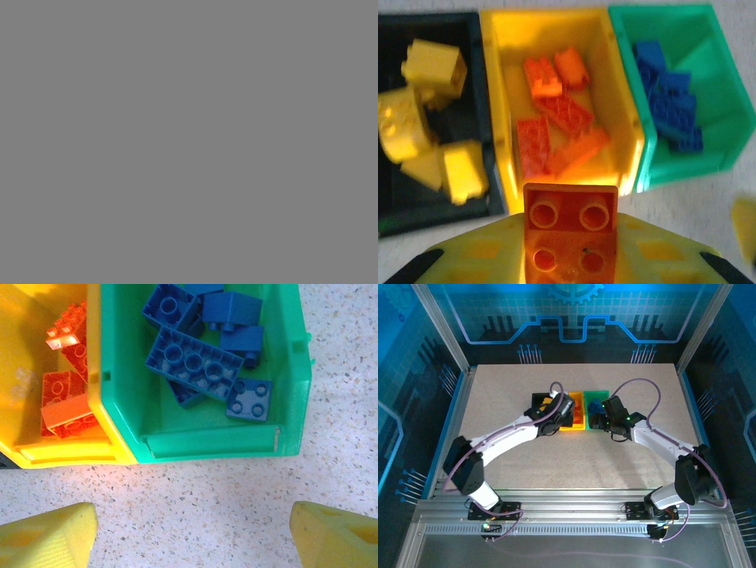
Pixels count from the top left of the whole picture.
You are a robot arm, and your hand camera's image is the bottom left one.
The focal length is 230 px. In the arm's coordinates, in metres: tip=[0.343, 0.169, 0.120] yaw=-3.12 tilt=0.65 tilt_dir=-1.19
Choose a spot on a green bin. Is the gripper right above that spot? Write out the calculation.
Green bin: at (206, 444)
Spot straight below the gripper: (226, 486)
Offset right in the picture ≈ -0.007 m
Offset up in the picture ≈ 0.033 m
Picture right, in the arm's axes = (cos(yaw), sin(yaw)) = (cos(-3.12), sin(-3.12)) = (-1.000, -0.022)
Picture up, in the arm's axes = (-sin(yaw), cos(yaw)) = (0.022, -1.000)
Move = offset right · picture right + offset up · picture up = -0.007 · (-1.000, -0.022) + 0.033 · (0.022, -1.000) = (0.008, -0.033) m
Goal = tip + move = (0.343, 0.169) + (0.008, -0.033) = (0.351, 0.136) m
Length of the move = √(0.008² + (-0.033)²) = 0.034 m
Lined up (within 0.02 m)? 0.034 ≥ 0.02, so no
